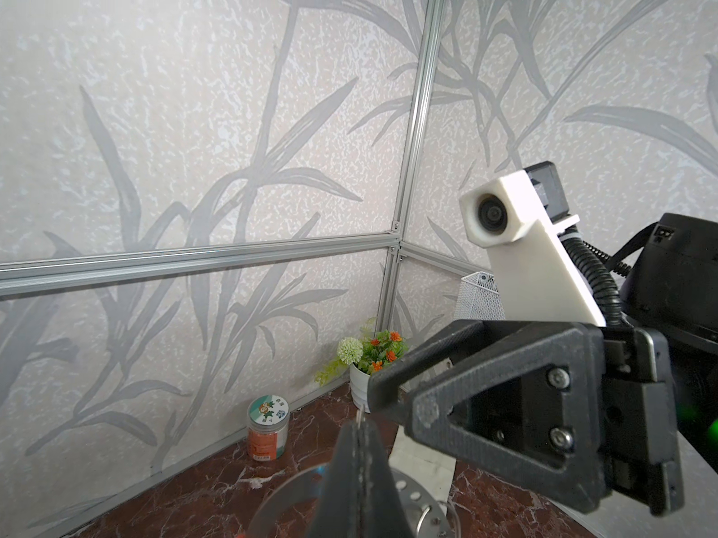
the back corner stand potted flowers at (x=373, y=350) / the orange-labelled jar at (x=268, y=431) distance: 28.5 centimetres
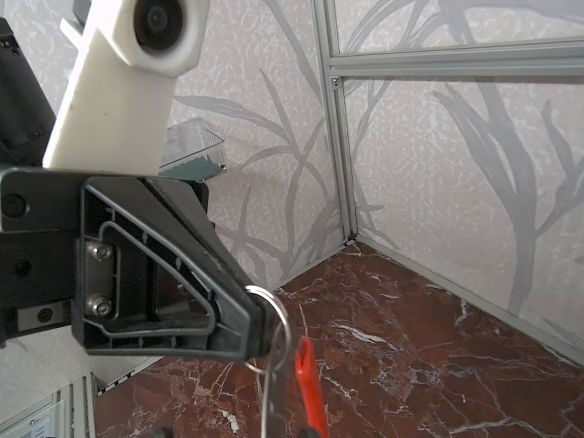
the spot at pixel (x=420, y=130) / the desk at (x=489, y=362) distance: 38.0 centimetres
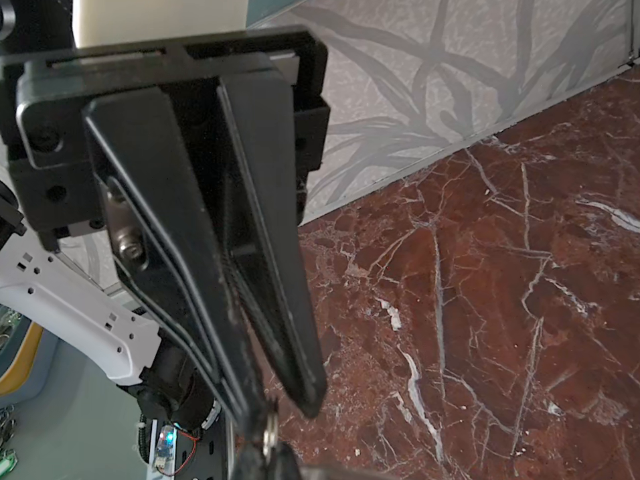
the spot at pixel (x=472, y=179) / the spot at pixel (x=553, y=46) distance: 24.9 centimetres
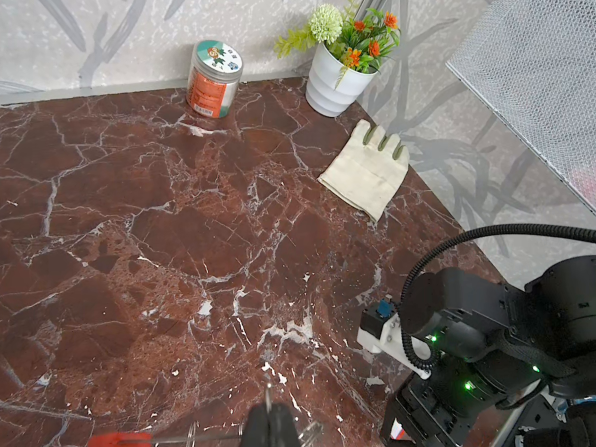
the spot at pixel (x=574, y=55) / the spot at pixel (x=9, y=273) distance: 84.0 centimetres
